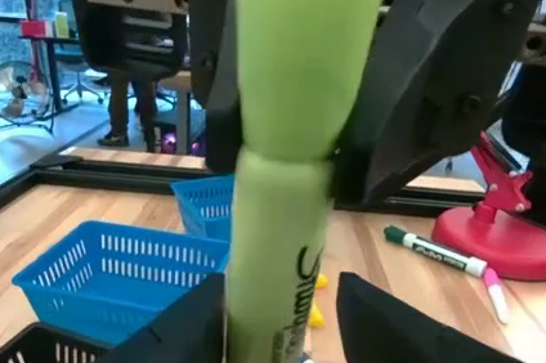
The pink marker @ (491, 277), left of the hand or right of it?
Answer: right
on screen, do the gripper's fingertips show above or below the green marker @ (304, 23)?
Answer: below
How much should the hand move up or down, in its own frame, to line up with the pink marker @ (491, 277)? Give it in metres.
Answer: down: 0.152 metres
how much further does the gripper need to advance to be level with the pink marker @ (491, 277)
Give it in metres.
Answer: 0.301 metres
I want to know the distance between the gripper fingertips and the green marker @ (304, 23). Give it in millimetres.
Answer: 72 millimetres
